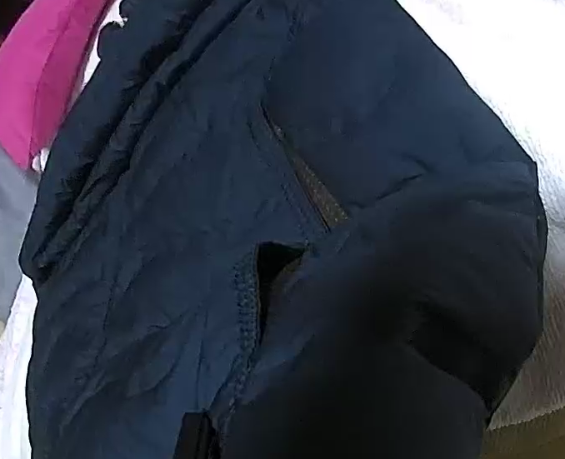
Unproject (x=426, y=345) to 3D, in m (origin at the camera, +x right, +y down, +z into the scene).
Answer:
(0.025, 0.019, 0.084)

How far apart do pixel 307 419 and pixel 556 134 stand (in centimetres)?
11.4

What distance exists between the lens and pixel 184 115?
0.272 metres

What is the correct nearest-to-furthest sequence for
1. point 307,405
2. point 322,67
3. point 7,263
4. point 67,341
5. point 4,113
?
point 307,405 < point 322,67 < point 67,341 < point 4,113 < point 7,263

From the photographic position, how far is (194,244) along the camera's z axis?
0.718 ft

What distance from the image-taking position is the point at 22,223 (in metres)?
0.864

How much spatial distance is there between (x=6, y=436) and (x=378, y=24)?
2.198 feet

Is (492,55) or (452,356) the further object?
(492,55)

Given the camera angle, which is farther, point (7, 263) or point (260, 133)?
point (7, 263)

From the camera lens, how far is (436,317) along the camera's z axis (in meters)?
0.085

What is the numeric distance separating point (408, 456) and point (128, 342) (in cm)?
19.3

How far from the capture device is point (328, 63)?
190 mm

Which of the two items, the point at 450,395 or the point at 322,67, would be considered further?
the point at 322,67

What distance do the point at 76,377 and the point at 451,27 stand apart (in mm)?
279

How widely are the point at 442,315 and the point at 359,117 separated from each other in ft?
0.325

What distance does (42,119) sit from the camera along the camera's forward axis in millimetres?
761

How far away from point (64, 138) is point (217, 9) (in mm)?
208

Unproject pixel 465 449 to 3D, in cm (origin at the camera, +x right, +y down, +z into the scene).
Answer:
(3.1, 3.5, 7.5)

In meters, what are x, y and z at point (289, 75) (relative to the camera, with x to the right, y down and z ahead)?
(0.004, -0.064, 0.206)

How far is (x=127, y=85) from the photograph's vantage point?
346 mm

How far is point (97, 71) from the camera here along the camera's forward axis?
381 mm

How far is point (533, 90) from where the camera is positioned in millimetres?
141

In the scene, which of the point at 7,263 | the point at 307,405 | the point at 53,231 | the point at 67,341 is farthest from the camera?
the point at 7,263
